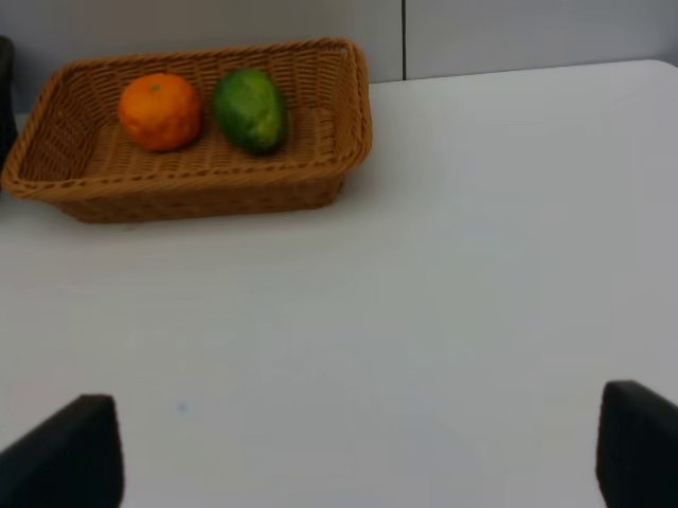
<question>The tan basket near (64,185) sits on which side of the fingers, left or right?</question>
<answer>left</answer>
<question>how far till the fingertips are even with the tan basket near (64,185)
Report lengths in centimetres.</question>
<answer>37.1</answer>
